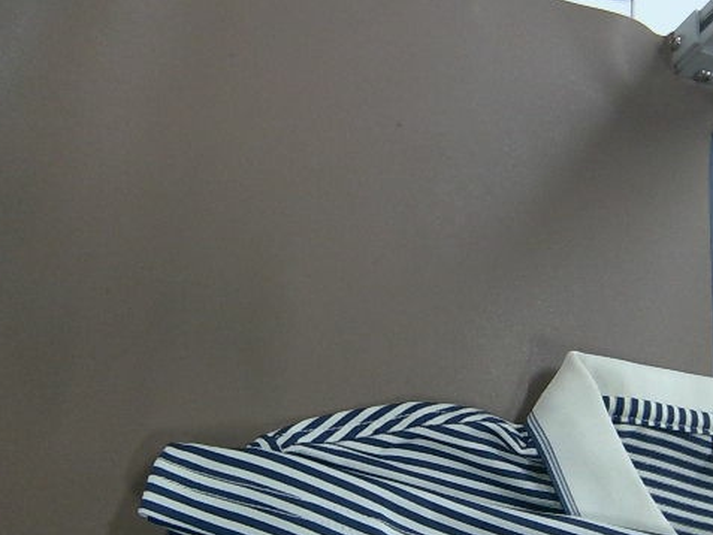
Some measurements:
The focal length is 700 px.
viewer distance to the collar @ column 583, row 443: 298mm.
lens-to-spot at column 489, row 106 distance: 373mm.
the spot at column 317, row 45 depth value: 361mm.
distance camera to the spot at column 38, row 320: 274mm.
